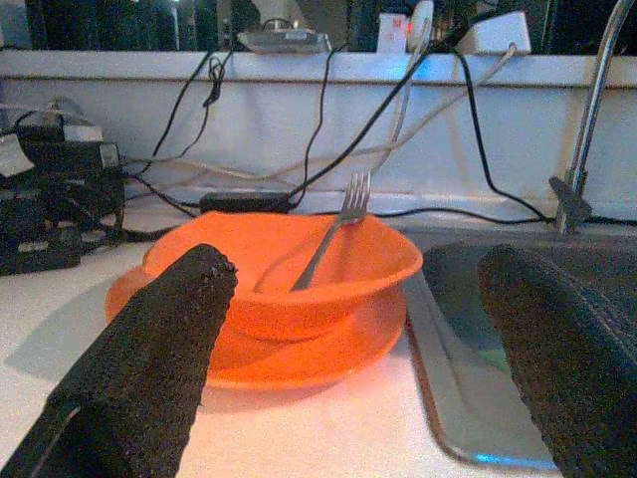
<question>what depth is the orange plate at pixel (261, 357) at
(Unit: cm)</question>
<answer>25.7 cm</answer>
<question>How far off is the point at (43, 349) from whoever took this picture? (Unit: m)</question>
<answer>0.284 m</answer>
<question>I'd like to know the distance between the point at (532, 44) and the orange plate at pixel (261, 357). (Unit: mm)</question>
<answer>625 mm</answer>
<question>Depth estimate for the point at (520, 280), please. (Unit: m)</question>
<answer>0.085 m</answer>
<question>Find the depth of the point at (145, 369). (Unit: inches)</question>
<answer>2.5 in</answer>
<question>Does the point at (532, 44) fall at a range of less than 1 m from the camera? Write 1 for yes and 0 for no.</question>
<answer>1</answer>
